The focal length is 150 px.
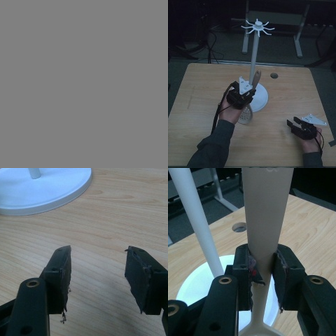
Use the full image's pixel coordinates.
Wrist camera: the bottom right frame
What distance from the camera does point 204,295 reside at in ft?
1.006

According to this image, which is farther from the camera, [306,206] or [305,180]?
[305,180]

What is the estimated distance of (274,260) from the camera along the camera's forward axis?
9.8cm

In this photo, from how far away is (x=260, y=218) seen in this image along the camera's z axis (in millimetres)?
77

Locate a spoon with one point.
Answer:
(264, 213)

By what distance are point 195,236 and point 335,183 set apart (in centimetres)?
143.2

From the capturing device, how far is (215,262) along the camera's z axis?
0.229 metres

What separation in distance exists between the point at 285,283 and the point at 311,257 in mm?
307

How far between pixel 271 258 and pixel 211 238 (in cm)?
13.2

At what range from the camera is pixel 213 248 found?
0.708 ft

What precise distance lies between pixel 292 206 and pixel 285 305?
48.2cm

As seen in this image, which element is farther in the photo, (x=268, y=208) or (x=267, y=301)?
(x=267, y=301)

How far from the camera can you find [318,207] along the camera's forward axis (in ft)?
1.623

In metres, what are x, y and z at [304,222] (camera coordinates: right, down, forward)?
(0.155, -0.087, 0.451)

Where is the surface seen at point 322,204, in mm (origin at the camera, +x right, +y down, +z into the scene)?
(708, -476, 1545)

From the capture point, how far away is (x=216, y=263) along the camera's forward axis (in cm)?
23.1

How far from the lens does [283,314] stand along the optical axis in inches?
10.94

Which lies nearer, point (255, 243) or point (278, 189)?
point (278, 189)
